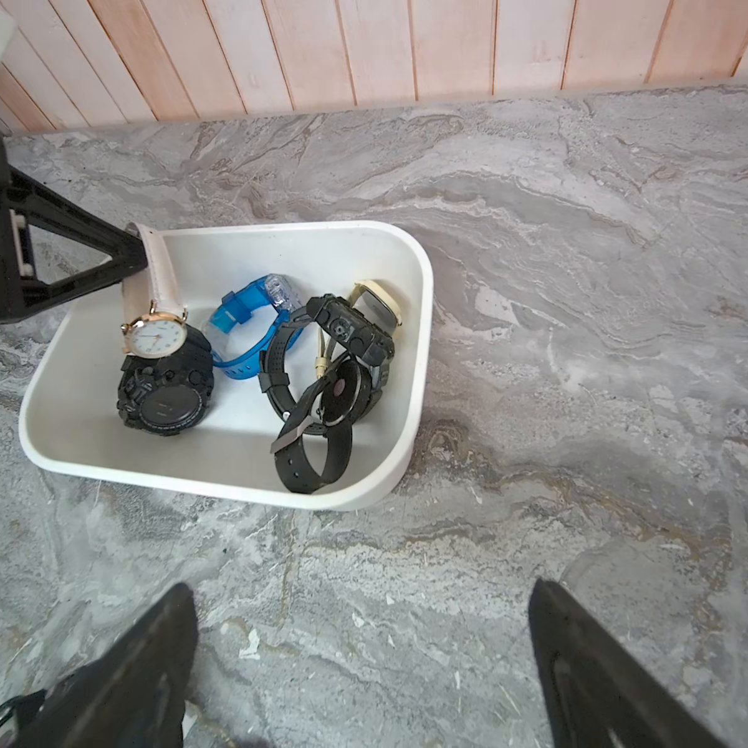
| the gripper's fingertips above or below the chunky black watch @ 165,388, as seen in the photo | below |
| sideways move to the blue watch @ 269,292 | 7.1 cm left |
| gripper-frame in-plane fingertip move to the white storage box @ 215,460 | 10.3 cm left and 8.7 cm down |
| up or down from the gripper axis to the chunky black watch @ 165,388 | down |
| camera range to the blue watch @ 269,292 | 29.4 cm |
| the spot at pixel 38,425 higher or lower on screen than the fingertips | higher |
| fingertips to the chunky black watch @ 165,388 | 21.5 cm |
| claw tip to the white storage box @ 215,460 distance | 20.9 cm |
